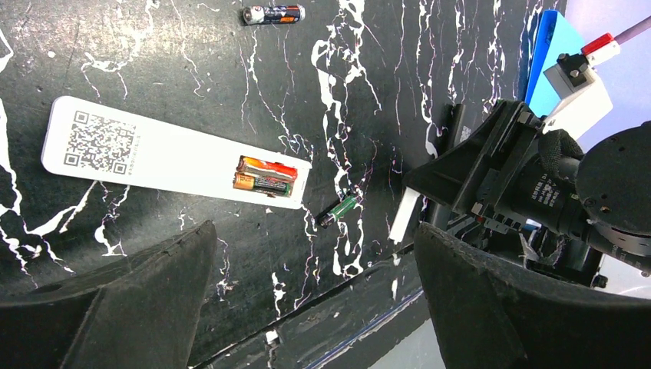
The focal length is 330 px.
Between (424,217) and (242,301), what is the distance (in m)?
0.24

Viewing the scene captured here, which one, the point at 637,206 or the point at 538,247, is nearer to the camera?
the point at 637,206

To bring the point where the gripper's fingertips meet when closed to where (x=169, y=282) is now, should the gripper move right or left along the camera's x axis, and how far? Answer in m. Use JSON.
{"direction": "left", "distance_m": 0.045}

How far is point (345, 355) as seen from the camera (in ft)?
1.14

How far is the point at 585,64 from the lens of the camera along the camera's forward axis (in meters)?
0.26

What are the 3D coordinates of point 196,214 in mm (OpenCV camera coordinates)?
(-79, 18, 214)

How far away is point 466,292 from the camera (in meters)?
0.10

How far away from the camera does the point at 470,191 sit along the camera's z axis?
281 millimetres

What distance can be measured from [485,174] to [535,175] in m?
0.04

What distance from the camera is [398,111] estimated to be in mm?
321

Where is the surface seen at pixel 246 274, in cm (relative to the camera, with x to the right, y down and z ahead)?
(-5.4, 6.5, 24.8)

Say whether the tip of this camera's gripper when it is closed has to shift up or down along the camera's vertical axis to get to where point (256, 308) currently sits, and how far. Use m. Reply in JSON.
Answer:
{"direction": "down", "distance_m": 0.077}

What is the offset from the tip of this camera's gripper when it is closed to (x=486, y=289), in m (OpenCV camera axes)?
(0.045, 0.009, -0.064)

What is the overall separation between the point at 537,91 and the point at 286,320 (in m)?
0.50

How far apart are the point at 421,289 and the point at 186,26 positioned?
0.38m

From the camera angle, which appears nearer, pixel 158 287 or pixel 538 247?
pixel 158 287

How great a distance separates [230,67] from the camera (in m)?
0.21

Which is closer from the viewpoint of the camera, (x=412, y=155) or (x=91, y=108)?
(x=91, y=108)

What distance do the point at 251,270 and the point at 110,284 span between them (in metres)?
0.17

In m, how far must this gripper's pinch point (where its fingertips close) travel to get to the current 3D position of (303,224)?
0.12

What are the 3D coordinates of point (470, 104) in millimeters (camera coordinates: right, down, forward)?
(187, -103, 408)

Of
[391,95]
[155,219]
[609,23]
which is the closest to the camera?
[155,219]

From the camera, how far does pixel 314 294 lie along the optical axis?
0.980 ft

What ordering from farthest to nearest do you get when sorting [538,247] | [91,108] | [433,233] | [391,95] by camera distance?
[538,247]
[391,95]
[91,108]
[433,233]

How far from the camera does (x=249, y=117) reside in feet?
0.73

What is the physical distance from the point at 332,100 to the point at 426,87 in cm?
13.0

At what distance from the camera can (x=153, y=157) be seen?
0.17 m
